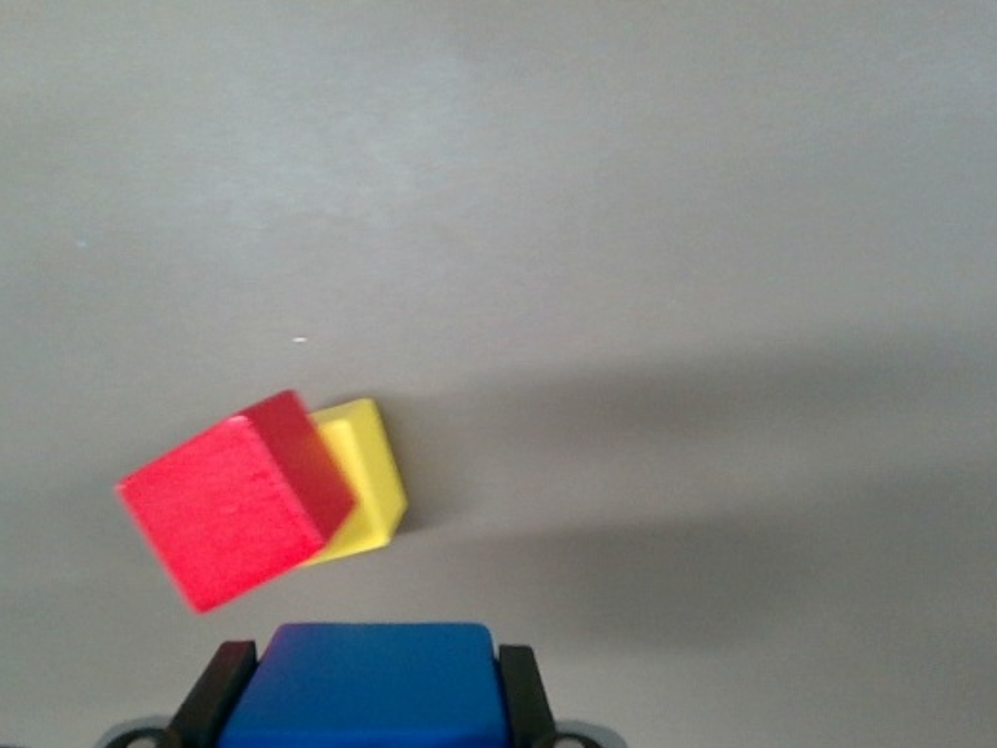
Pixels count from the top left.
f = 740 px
The red block at x=244, y=500 less wide than 1.4 inches? Yes or no?
no

Tell me the distance from the viewpoint to the red block at x=244, y=500. (in inches) Roughly is fine. Digits only.
8

Distance from camera: which is greater, the yellow block at x=351, y=428 or the blue block at x=363, y=747?
yellow block

